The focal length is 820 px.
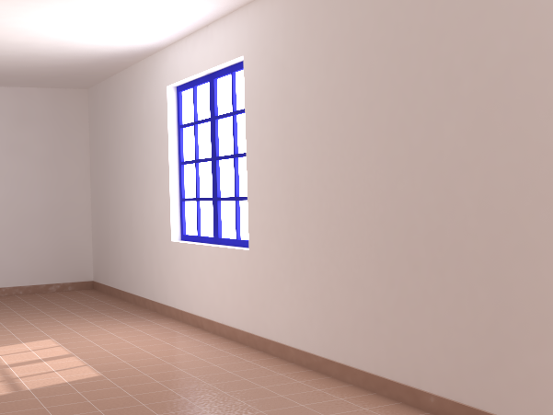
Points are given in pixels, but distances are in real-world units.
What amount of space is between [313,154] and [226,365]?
151cm

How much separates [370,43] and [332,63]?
16.3 inches

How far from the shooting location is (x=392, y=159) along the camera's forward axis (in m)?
4.33

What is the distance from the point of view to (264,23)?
18.5 feet

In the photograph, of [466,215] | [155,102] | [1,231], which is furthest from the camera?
[1,231]

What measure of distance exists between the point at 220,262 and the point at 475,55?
330 centimetres

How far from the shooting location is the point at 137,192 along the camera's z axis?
27.7 ft

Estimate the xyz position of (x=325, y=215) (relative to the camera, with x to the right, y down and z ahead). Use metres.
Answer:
(0.30, 0.05, 4.99)

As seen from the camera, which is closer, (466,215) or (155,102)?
(466,215)

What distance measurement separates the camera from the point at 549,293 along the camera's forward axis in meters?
3.36

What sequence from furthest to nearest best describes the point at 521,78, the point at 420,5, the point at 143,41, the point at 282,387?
the point at 143,41, the point at 282,387, the point at 420,5, the point at 521,78

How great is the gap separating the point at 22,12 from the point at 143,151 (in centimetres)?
250

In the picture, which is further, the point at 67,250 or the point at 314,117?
the point at 67,250

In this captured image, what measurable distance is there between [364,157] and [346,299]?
855mm

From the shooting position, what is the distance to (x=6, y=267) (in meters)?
9.76

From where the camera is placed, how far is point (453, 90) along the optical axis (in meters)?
3.86

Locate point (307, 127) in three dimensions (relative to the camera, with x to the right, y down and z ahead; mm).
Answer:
(197, -506, 5143)

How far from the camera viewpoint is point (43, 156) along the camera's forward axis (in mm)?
9950

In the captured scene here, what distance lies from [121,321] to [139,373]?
226cm

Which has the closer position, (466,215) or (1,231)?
(466,215)

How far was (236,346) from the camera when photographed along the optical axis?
6047mm

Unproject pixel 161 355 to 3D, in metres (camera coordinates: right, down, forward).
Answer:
(-0.81, 1.04, 5.78)

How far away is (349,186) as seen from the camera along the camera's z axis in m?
4.73
